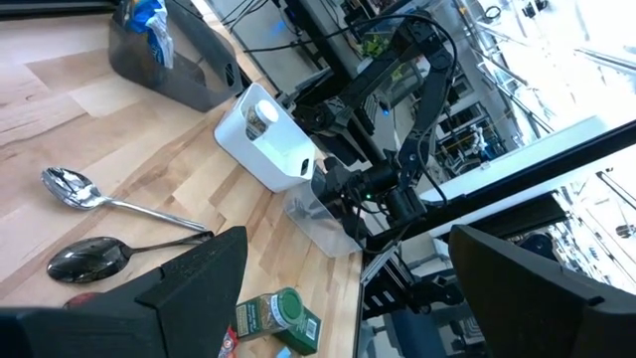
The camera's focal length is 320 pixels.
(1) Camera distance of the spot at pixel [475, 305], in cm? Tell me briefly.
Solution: The distance from the camera to the spot at pixel [475, 305] is 9.2 cm.
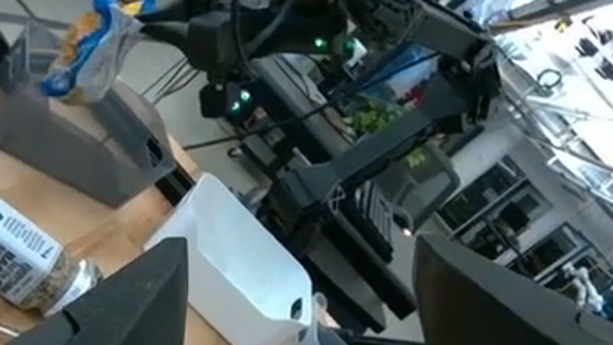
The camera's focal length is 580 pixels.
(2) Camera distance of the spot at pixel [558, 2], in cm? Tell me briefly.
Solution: The distance from the camera to the spot at pixel [558, 2] is 369.0 cm.
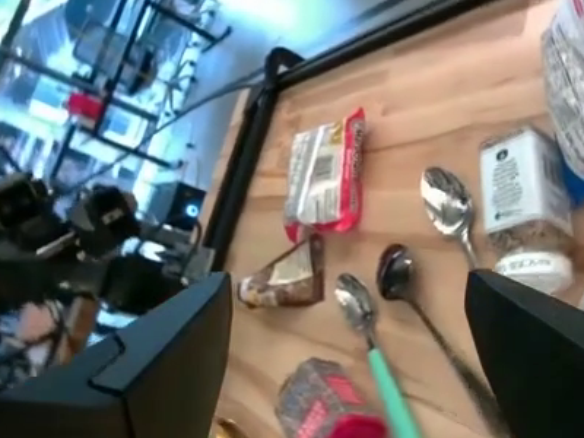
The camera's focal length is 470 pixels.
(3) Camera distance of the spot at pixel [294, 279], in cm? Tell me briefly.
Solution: The distance from the camera to the spot at pixel [294, 279] is 54.3 cm.
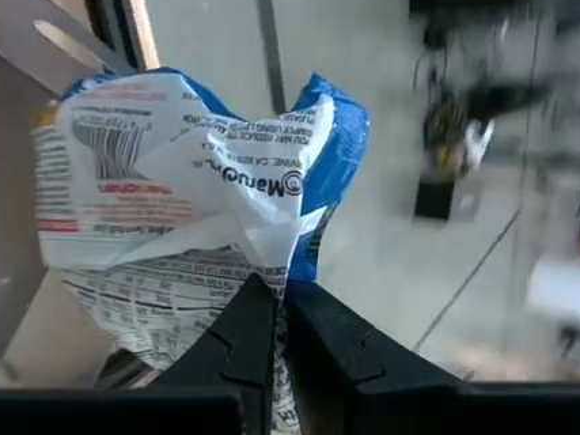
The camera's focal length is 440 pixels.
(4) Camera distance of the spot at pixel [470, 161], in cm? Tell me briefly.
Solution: The distance from the camera to the spot at pixel [470, 161] is 302.5 cm.
